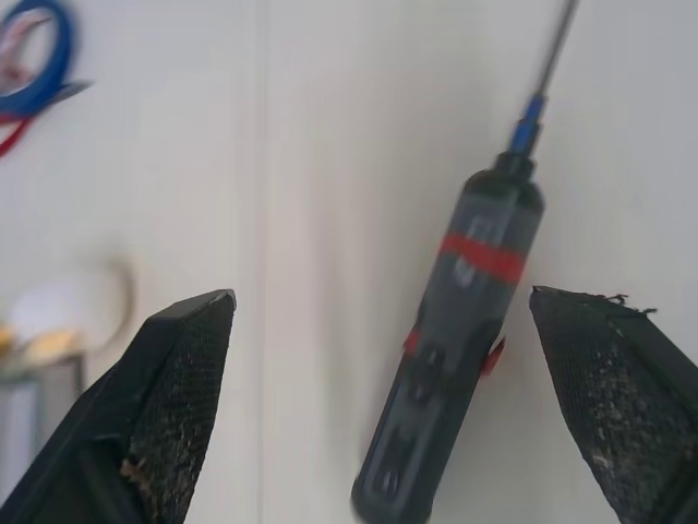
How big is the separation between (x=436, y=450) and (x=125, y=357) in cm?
12.1

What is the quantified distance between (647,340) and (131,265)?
30.6 centimetres

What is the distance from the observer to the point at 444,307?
6.18 inches

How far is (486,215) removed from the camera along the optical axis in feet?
0.493

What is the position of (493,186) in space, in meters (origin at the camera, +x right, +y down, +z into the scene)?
(0.051, -0.027, 0.150)

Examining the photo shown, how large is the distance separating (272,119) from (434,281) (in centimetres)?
15.3

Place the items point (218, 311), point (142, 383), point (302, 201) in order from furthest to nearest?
point (302, 201)
point (218, 311)
point (142, 383)

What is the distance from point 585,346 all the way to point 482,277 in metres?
0.072

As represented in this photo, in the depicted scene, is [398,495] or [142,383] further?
[398,495]

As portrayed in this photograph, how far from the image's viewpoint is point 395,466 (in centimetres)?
15.9

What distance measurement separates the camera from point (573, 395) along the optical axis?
8.3 cm

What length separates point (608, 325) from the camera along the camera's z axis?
7.3 centimetres

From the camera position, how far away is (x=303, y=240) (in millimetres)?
236

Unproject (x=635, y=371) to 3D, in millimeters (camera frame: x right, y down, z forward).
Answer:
(45, 17, 66)

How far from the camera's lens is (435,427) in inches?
6.06

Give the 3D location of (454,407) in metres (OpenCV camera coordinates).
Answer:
(0.038, 0.051, 0.153)

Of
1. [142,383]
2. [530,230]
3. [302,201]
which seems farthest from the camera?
[302,201]

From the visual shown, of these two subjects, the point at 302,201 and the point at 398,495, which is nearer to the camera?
the point at 398,495

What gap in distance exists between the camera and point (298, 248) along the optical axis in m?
0.237

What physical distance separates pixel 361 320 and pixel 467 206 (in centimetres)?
8.2

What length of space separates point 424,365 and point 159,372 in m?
0.112

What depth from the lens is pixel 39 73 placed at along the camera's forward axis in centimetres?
38.8

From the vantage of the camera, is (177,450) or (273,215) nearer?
(177,450)
